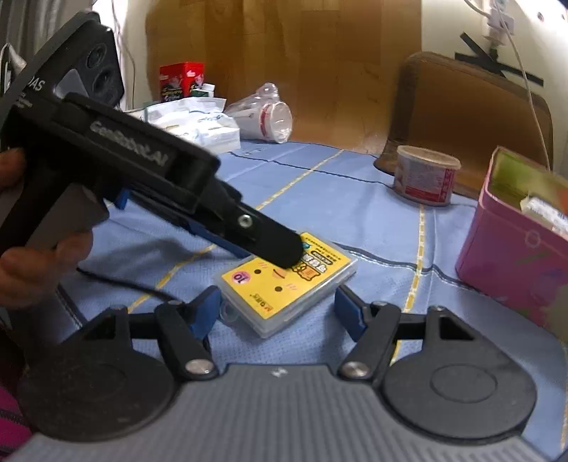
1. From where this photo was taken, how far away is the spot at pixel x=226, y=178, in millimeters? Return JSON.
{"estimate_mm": 321}
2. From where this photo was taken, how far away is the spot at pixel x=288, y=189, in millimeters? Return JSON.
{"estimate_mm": 294}
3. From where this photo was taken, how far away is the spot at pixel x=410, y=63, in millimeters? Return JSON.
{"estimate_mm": 402}
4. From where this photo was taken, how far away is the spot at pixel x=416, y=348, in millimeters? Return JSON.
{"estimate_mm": 109}
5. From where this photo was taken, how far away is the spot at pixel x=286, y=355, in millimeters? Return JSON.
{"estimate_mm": 126}
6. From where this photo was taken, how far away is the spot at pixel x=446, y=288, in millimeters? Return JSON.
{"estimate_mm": 160}
